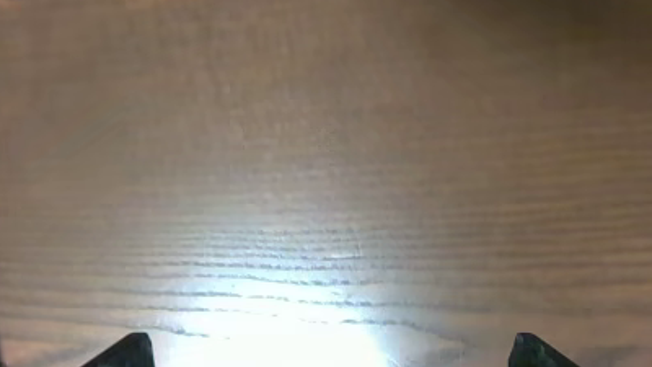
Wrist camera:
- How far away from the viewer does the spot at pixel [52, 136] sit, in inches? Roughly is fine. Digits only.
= 11
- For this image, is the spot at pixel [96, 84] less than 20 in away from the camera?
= Yes
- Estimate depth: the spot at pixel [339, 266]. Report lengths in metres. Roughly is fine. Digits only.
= 0.26
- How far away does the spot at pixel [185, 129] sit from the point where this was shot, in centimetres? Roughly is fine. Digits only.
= 26
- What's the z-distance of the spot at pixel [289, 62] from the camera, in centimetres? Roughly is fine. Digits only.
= 25
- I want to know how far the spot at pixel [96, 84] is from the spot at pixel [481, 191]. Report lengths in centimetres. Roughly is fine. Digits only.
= 20
